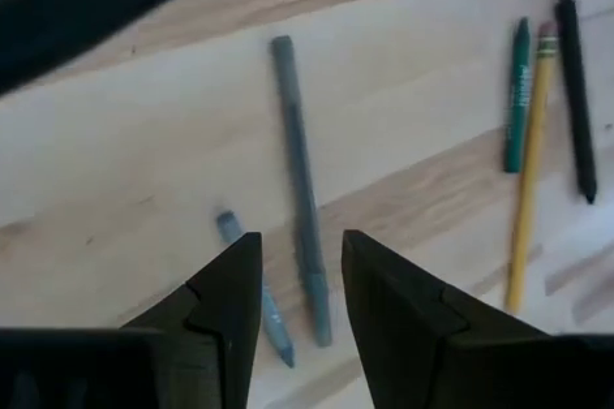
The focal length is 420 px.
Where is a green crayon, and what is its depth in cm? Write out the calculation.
Location: (520, 89)
Edge pixels: (512, 173), (525, 18)
Apparent size = √((525 − 512)² + (173 − 18)²) = 156 px
True size ≈ 8.8 cm
Depth = focal length × true size / apparent size = 420 × 8.8 / 156 = 23.7 cm
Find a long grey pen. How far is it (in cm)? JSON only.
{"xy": [297, 175], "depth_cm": 19.6}
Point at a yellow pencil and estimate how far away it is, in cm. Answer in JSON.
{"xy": [528, 175], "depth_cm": 25.8}
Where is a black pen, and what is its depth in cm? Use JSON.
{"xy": [576, 89], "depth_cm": 25.6}
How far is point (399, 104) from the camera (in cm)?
21.3
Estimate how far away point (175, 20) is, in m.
0.164
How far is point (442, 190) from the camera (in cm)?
23.5
